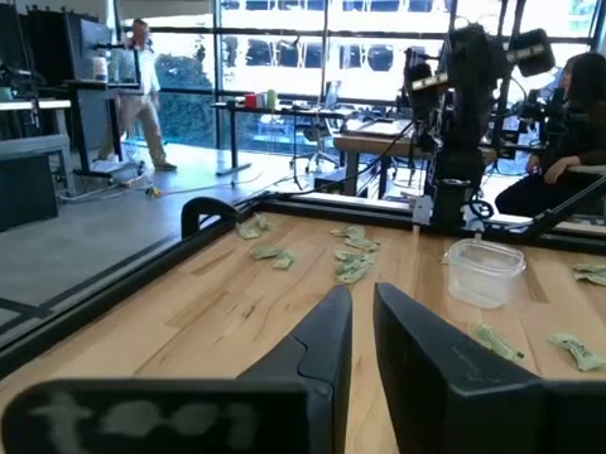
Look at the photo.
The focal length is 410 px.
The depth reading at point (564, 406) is 0.1 ft.
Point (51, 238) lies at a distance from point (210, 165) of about 6.4 ft.
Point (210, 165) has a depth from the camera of 15.2 ft.
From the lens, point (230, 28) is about 13.6 ft away.
